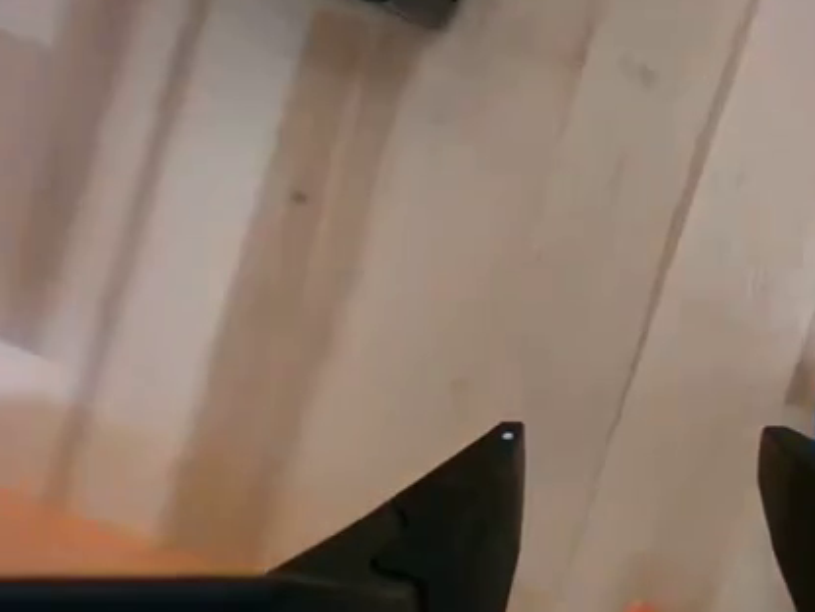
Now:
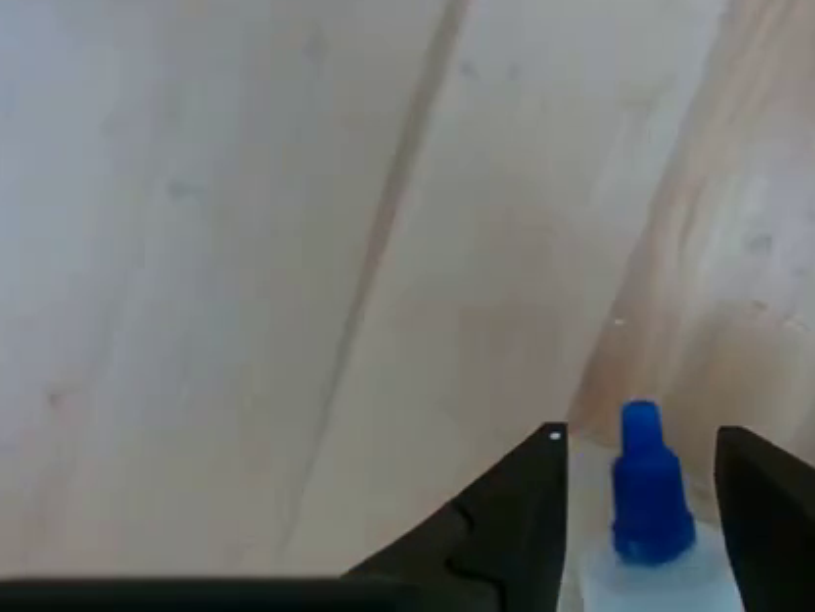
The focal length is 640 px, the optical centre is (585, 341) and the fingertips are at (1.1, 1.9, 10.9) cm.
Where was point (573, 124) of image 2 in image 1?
[781, 207]
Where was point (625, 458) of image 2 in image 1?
out of view
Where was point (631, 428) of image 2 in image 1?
out of view
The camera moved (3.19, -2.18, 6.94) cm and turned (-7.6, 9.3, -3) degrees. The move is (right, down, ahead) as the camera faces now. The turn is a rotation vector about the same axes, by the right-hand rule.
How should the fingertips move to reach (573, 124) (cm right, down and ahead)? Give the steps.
In image 1: (781, 207)
Lens distortion: small
With the camera's turn undone = (781, 207) rotated by (7.6, -9.3, 3) degrees = (686, 130)
Disparity in x = 686 - 573 = 113 px
Pixels from centre = 686 - 585 = 101 px
Depth = (focal length · move right - pixels from centre · move ahead) / disparity = (640 · 3.19 - 101 · 6.94) / 113 = (2041.6 - 700.94) / 113 = 1340.66 / 113 = 11.9 cm
Right of the camera = (x - centre x) · depth / focal length = (573 - 585) · 11.9 / 640 = -0.2 cm
Down from the camera = (y - centre y) · depth / focal length = (124 - 341) · 11.9 / 640 = -4.0 cm
Offset = (right, down, depth) - fingertips = (-0.2, -4.0, 11.9) - (1.1, 1.9, 10.9) = (-1.3, -5.9, 1.0) cm
Between the fingers? no
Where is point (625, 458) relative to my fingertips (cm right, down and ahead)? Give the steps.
In image 1: out of view, so can't triangulate
Depth ≈ 11.7 cm
Right of the camera = (x - centre x) · depth / focal length = (625 - 585) · 11.7 / 640 = 0.7 cm
Down from the camera = (y - centre y) · depth / focal length = (458 - 341) · 11.7 / 640 = 2.1 cm
Offset = (right, down, depth) - fingertips = (0.7, 2.1, 11.7) - (1.1, 1.9, 10.9) = (-0.4, 0.2, 0.8) cm
Between the fingers? maybe
